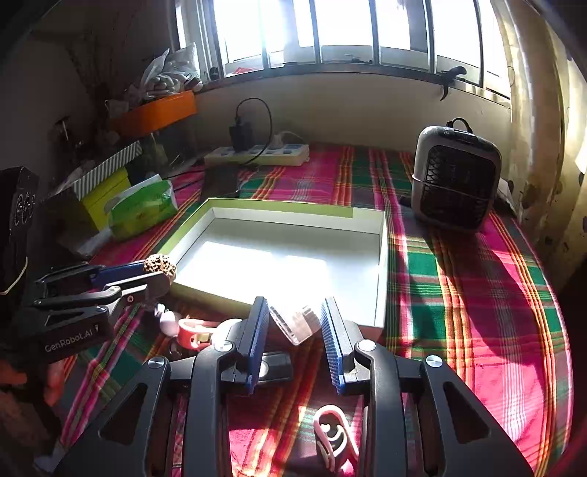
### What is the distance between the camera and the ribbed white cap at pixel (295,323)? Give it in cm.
11 cm

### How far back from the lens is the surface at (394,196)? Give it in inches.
13 in

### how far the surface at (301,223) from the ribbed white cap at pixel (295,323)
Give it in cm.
19 cm

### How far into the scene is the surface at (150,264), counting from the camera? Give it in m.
0.16 m

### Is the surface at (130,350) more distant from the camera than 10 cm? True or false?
True

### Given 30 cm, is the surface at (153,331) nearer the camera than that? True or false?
True

